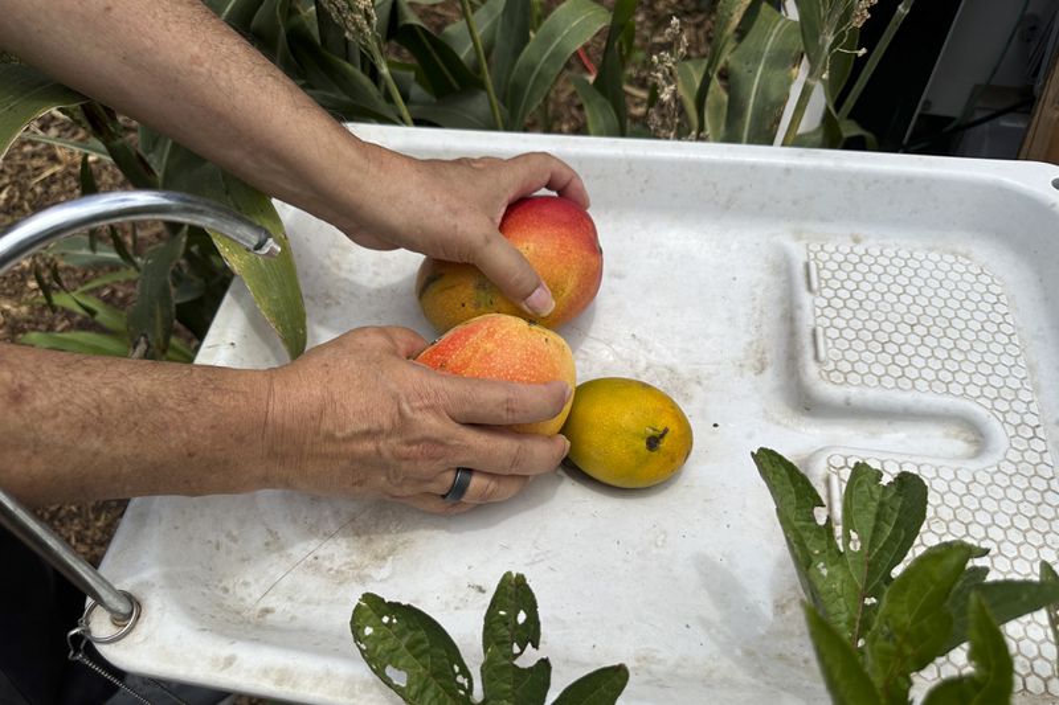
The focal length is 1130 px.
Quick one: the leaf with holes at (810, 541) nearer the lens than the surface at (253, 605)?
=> Yes
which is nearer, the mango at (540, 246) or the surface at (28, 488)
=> The surface at (28, 488) is closest.
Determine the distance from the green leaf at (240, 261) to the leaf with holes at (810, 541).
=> The distance is about 386 millimeters.
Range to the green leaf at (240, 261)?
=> That's 706 millimeters.
